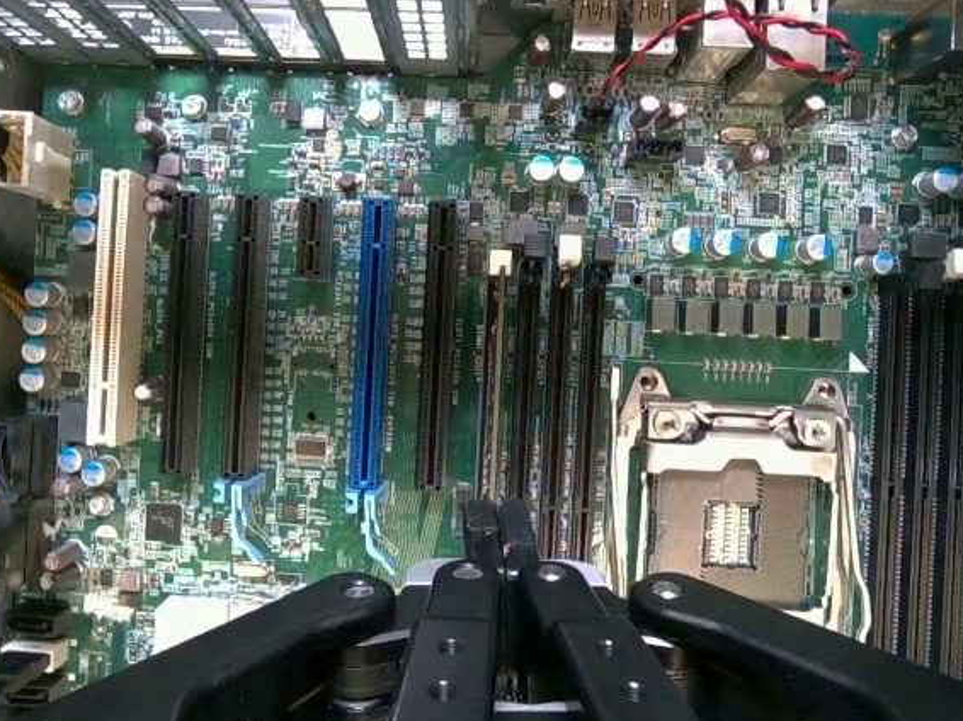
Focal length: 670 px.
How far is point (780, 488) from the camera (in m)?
0.208
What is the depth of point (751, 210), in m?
0.212
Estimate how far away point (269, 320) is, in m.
0.218
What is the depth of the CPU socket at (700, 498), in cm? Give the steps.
True span ≈ 7.6 cm
Edges: (612, 494), (852, 505)
Apparent span = √((852 - 612)² + (505 - 494)²) = 240 px
Distance from the camera = focal length × true span / apparent span = 670 × 7.6 / 240 = 21.2 cm
